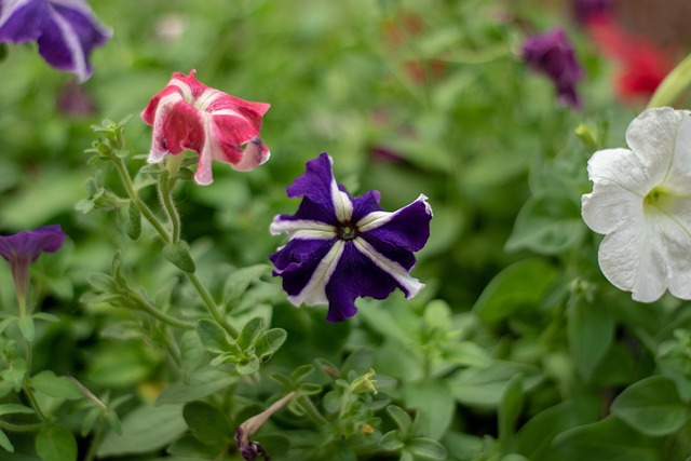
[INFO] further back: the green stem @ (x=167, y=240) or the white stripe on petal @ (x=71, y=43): the white stripe on petal
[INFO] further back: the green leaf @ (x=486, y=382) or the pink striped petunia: the green leaf
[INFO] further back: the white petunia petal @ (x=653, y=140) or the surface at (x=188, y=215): the surface at (x=188, y=215)
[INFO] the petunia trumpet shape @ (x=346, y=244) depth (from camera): 0.43 metres
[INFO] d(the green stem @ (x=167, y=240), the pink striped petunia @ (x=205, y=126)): 0.05 metres
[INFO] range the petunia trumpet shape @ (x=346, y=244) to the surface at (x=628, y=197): 0.11 metres
